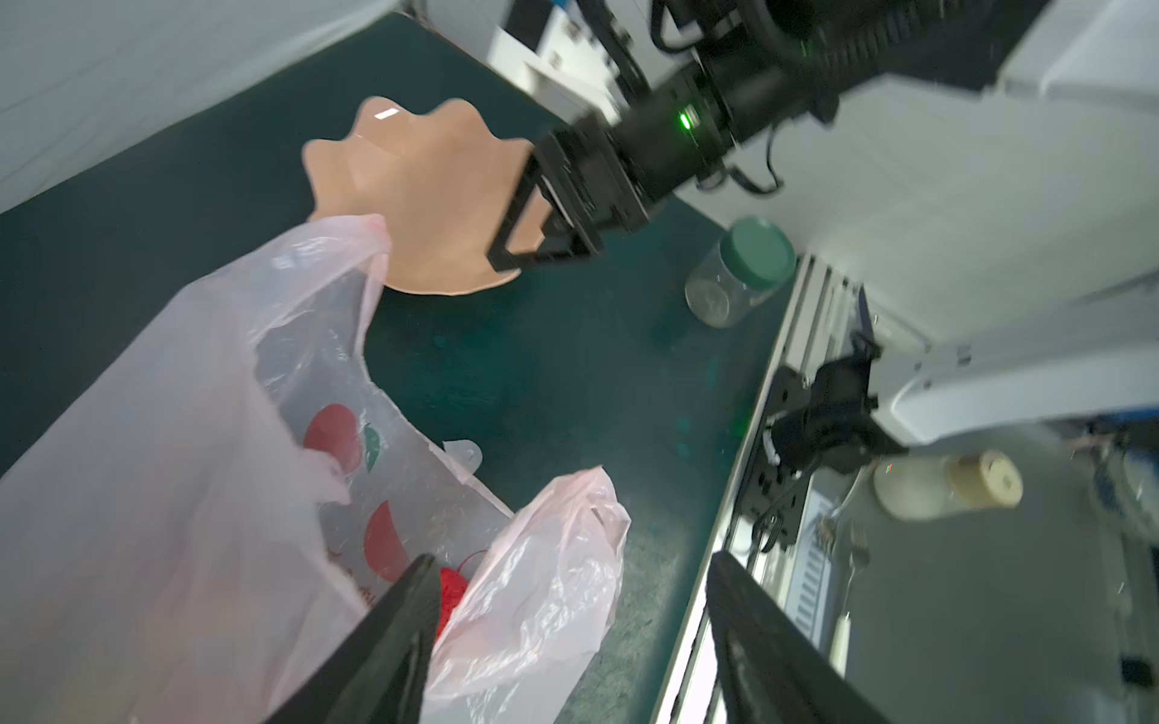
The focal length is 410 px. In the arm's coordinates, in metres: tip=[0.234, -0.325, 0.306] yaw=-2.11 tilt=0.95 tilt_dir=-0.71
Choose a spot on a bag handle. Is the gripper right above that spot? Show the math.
Bag handle: pixel (552, 565)
Where the gripper would land: (513, 580)
Gap right in the picture ≈ 0.019 m
Gap up in the picture ≈ 0.005 m
Picture right, in the arm's axes = (cos(yaw), sin(yaw)) = (cos(-2.11), sin(-2.11)) = (-0.513, -0.858)
Picture up, in the arm's axes = (-sin(yaw), cos(yaw)) = (0.858, -0.513)
Move = gap right · picture right + gap up · picture up = 0.019 · (-0.513, -0.858) + 0.005 · (0.858, -0.513) = (-0.005, -0.019) m
New position = tip + move = (0.234, -0.325) + (-0.005, -0.019) = (0.229, -0.344) m
Length of the move = √((-0.005)² + (-0.019)²) = 0.01965 m
Lined up (within 0.02 m)? 0.01965 < 0.02, so yes
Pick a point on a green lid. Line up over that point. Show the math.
Green lid: pixel (740, 269)
Where the gripper would land: (513, 580)
Gap right in the picture ≈ 0.234 m
Gap up in the picture ≈ 0.268 m
Picture right, in the arm's axes = (cos(yaw), sin(yaw)) = (cos(-2.11), sin(-2.11)) = (-0.513, -0.858)
Picture up, in the arm's axes = (-sin(yaw), cos(yaw)) = (0.858, -0.513)
Move = gap right · picture right + gap up · picture up = 0.234 · (-0.513, -0.858) + 0.268 · (0.858, -0.513) = (0.110, -0.338) m
New position = tip + move = (0.234, -0.325) + (0.110, -0.338) = (0.344, -0.663) m
Length of the move = √(0.110² + (-0.338)²) = 0.355 m
Lined up before moving (within 0.02 m)? 0.355 ≥ 0.02, so no
